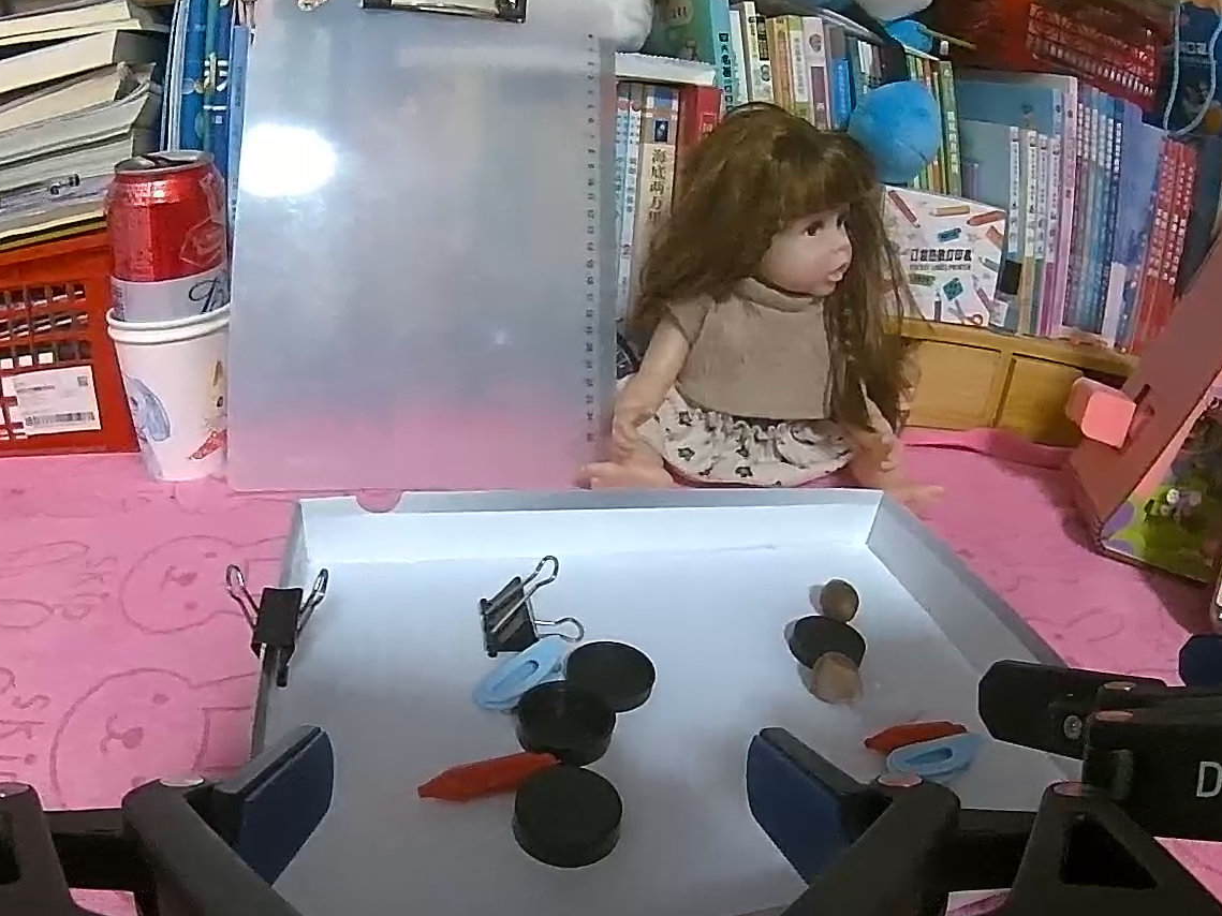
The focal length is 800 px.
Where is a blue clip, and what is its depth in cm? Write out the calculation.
Position in the image: (534, 665)
Edges: (477, 704), (569, 643)
Size in the image = √((569 − 477)² + (704 − 643)²) = 110 px
Actual size ≈ 4.1 cm
Distance from the camera = focal length × actual size ÷ size in the image = 800 × 4.1 ÷ 110 = 29.8 cm
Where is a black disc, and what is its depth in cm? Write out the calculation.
Position in the image: (563, 810)
Edges: (514, 807), (618, 826)
Size in the image = √((618 − 514)² + (826 − 807)²) = 106 px
Actual size ≈ 3.2 cm
Distance from the camera = focal length × actual size ÷ size in the image = 800 × 3.2 ÷ 106 = 24.2 cm
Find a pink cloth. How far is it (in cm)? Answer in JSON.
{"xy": [40, 621], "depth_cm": 30.6}
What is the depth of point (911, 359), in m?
0.495
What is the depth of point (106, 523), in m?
0.384
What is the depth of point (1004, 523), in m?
0.462
